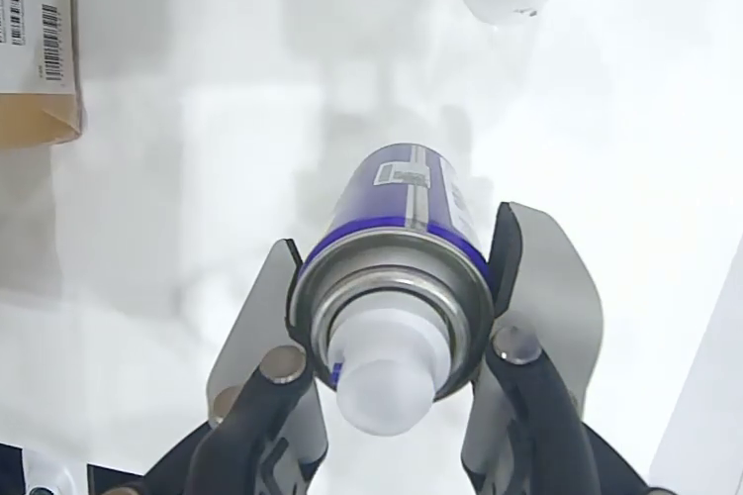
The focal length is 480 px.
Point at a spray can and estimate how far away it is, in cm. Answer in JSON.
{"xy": [390, 299], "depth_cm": 8.7}
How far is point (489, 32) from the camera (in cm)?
21.4
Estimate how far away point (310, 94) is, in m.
0.229
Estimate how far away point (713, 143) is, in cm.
22.0
